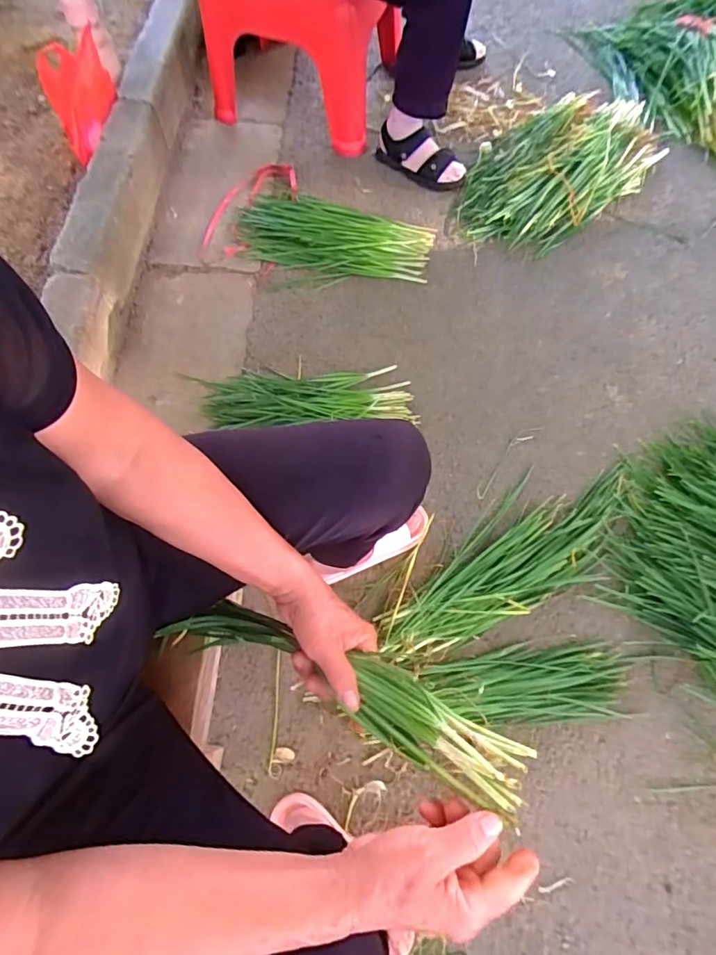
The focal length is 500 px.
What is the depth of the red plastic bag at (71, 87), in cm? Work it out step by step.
Edge pixels: (46, 44), (93, 154)
Actual size ~ 28.0 cm
Size in the image = sqrt((93 - 46)**2 + (154 - 44)**2) = 120 px
Depth = focal length * actual size / size in the image = 500 * 28.0 / 120 = 116.7 cm
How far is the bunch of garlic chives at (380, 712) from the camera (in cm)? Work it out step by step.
Edge pixels: (178, 621), (521, 803)
Actual size ~ 35.2 cm
Size in the image = sqrt((521 - 178)**2 + (803 - 621)**2) = 388 px
Depth = focal length * actual size / size in the image = 500 * 35.2 / 388 = 45.4 cm
